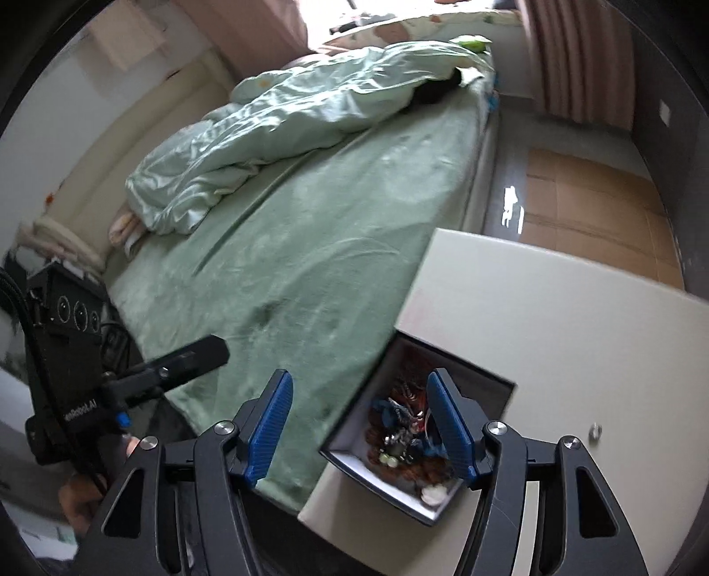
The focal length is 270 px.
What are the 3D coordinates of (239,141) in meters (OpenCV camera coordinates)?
(-0.319, -0.442, 0.588)

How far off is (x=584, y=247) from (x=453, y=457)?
88.7 cm

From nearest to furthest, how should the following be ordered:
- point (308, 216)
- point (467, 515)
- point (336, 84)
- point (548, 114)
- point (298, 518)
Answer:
point (467, 515)
point (298, 518)
point (308, 216)
point (336, 84)
point (548, 114)

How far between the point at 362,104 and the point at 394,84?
9.6cm

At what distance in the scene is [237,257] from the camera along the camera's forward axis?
444mm

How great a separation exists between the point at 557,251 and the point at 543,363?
2.205 feet

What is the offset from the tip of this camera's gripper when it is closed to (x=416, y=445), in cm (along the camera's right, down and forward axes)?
(4.3, 6.8, 5.4)

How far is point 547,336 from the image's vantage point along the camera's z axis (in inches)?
8.03

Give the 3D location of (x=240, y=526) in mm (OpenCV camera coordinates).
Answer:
(-26, 49, 41)

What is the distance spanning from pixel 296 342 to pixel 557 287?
0.290 metres

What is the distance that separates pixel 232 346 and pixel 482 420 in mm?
337

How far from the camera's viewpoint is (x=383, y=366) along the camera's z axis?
20.7cm

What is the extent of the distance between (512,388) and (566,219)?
0.867 meters

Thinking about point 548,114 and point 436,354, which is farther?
point 548,114

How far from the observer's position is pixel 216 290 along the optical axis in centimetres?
42.2

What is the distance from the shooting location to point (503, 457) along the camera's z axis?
6.1cm

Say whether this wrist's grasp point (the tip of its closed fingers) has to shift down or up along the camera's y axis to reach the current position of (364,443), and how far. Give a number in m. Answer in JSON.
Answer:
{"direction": "down", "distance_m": 0.079}

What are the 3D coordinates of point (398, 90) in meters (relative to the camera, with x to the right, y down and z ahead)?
(0.089, -0.472, 0.459)

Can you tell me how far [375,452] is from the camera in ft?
0.649

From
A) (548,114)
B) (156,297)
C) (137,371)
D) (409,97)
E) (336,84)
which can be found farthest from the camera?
(548,114)

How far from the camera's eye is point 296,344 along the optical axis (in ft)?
1.008

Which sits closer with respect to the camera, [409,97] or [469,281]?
[469,281]

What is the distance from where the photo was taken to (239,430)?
7.4cm

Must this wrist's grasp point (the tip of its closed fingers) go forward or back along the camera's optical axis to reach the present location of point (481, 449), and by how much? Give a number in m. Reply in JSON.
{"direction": "back", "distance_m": 0.060}

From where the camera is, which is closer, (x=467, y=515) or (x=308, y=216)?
(x=467, y=515)

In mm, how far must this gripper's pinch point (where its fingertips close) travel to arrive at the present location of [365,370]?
140

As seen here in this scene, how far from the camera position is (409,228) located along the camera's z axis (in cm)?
33.0
